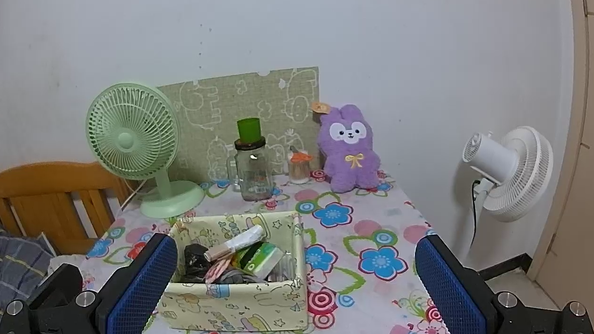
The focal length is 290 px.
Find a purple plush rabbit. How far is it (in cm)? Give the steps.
Location: (346, 138)
Opposite edges: (325, 155), (372, 143)
Size in pixels = sqrt((372 - 325)^2 + (155 - 143)^2) = 49 px
Real size: about 11.9 cm
Distance = focal length * real size / size in pixels = 290 * 11.9 / 49 = 70.4 cm
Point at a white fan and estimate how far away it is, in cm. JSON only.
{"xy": [514, 166], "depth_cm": 64.9}
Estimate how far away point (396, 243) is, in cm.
48.5
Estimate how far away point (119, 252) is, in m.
0.51
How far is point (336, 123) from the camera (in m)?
0.72
